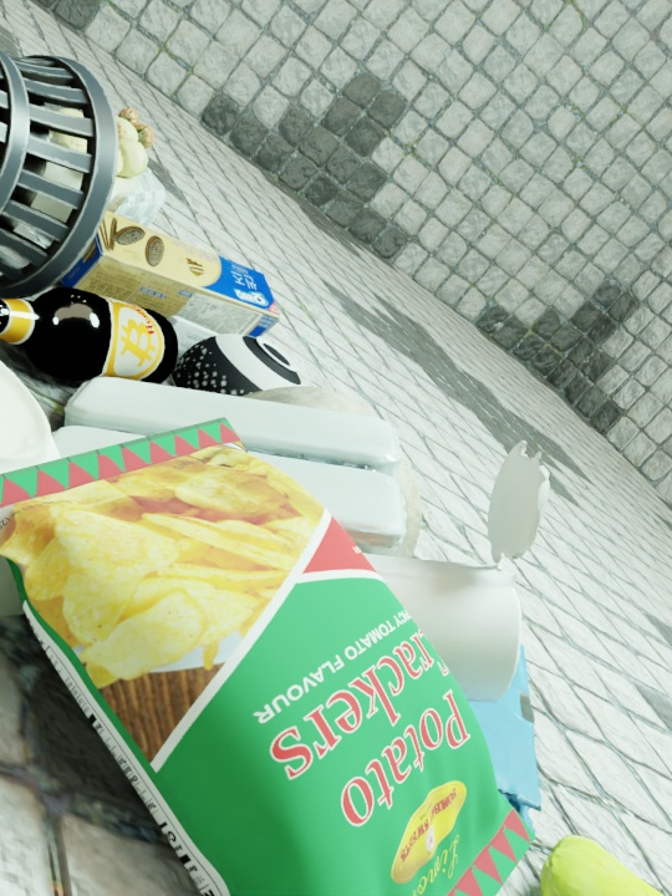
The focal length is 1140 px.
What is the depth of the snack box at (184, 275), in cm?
97.9
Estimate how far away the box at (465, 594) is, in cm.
62.5
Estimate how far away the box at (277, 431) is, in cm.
66.8
